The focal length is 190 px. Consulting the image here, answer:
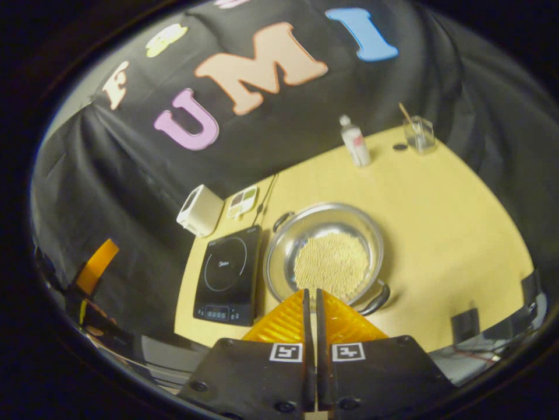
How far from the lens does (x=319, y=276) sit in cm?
39.5

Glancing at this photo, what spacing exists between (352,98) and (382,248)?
0.607 meters

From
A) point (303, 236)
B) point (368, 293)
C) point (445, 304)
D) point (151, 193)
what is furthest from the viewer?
point (151, 193)

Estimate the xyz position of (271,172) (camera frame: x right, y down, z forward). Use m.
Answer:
(-0.039, -0.196, 0.848)

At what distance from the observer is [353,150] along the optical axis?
0.517 metres

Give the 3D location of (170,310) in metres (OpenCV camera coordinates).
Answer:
(-0.653, 0.620, 0.772)

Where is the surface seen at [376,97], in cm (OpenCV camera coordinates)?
(33.8, -48.8, 51.1)

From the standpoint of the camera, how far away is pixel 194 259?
2.648 feet

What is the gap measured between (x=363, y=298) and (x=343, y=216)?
0.210m

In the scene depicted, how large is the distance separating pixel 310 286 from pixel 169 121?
88.2 centimetres

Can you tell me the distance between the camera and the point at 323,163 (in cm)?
71.6

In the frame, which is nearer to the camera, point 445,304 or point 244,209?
point 445,304

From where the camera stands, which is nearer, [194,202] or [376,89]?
[376,89]

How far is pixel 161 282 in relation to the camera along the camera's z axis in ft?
2.729

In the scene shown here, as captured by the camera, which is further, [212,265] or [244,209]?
[244,209]

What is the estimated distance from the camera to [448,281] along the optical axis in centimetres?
21.2

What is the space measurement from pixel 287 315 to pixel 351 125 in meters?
0.558

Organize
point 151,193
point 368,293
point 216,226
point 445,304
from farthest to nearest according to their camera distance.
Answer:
point 151,193
point 216,226
point 368,293
point 445,304

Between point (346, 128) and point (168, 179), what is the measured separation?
919mm

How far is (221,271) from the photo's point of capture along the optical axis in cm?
52.9

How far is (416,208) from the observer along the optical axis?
1.176 ft

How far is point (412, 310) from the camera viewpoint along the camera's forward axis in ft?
0.736

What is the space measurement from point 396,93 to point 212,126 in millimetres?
741
